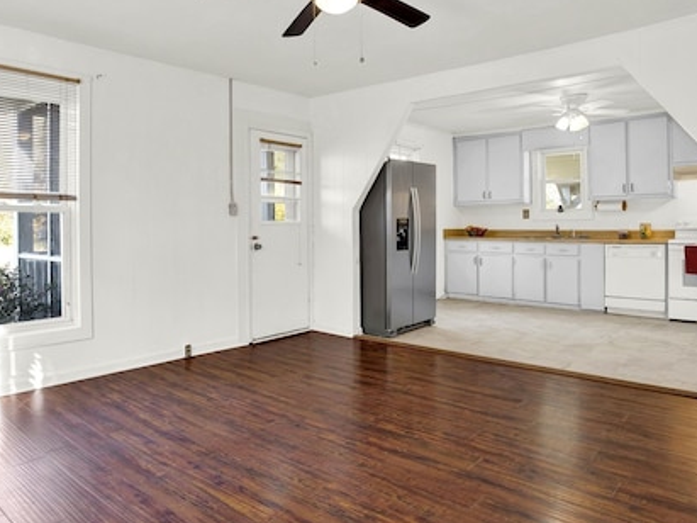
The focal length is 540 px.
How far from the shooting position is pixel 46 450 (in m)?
2.71

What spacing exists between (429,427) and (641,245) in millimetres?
4835

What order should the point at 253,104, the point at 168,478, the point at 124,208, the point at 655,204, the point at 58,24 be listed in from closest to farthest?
the point at 168,478 < the point at 58,24 < the point at 124,208 < the point at 253,104 < the point at 655,204

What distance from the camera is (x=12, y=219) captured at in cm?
353

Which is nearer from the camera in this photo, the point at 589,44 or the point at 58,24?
the point at 58,24

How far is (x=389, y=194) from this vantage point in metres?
5.62

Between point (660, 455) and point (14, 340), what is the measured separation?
12.9 feet

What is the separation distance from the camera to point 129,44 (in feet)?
12.5

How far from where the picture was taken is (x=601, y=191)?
7481mm

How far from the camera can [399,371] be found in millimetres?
4497

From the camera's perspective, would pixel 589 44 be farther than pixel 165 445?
Yes

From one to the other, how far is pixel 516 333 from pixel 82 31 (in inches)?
195

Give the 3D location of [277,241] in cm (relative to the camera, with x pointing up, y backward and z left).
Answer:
(21, -548, 74)

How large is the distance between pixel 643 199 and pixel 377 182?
12.7 ft

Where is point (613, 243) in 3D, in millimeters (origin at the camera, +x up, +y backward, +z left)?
(240, -7072, -3177)

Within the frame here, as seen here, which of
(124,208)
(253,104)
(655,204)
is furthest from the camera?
(655,204)

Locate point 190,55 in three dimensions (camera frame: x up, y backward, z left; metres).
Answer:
(1.66, -4.12, 1.27)

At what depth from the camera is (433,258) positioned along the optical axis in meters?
6.39

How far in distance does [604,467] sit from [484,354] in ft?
7.30

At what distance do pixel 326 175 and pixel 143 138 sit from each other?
211 centimetres

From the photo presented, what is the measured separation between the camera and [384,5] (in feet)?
8.88

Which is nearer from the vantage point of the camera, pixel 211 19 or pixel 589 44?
pixel 211 19

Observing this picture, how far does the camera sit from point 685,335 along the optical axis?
19.6 feet
